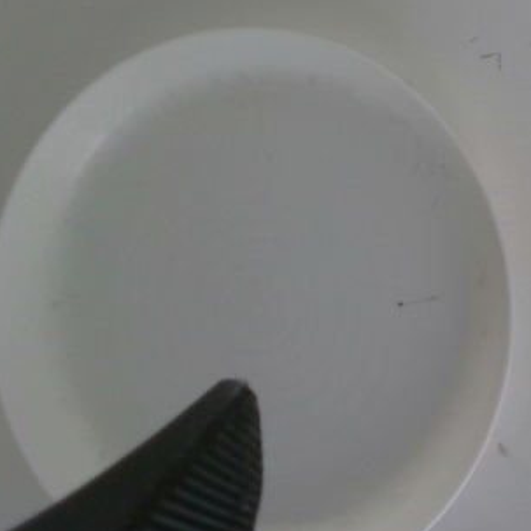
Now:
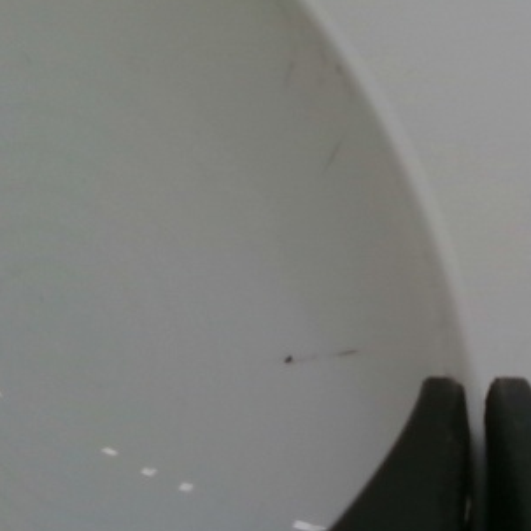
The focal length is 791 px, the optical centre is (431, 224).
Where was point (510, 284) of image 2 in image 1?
[470, 350]
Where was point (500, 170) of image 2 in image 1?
[464, 260]
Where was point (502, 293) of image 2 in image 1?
[463, 357]
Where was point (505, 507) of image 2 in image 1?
on the gripper
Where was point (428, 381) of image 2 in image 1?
on the gripper
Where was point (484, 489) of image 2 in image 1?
on the gripper
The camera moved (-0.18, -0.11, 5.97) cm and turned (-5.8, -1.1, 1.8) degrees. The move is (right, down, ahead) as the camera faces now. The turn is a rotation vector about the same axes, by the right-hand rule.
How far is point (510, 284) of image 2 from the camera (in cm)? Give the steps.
Same point in image 1: (470, 350)
Lens distortion: small
With the camera's turn undone = (470, 350) rotated by (5.8, 1.1, -1.8) degrees = (487, 268)
Parallax in x = 487 - 510 = -23 px
Pixels from centre = 487 - 431 = 56 px
Depth = (focal length * move right - pixels from centre * move ahead) / parallax = (791 * (-0.18) - 56 * 5.97) / (-23) = (-142.38 - 334.32) / (-23) = -476.7 / (-23) = 20.7 cm
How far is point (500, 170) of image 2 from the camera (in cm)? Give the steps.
Same point in image 1: (464, 260)
Lens distortion: small
With the camera's turn undone = (464, 260) rotated by (5.8, 1.1, -1.8) degrees = (479, 179)
Parallax in x = 479 - 500 = -21 px
Pixels from centre = 479 - 431 = 48 px
Depth = (focal length * move right - pixels from centre * move ahead) / parallax = (791 * (-0.18) - 48 * 5.97) / (-21) = (-142.38 - 286.56) / (-21) = -428.94 / (-21) = 20.4 cm
